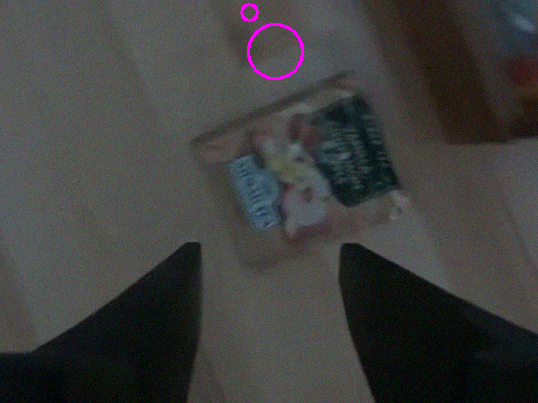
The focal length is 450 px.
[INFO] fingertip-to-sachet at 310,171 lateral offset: Right 1 in
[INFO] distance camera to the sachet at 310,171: 8 in
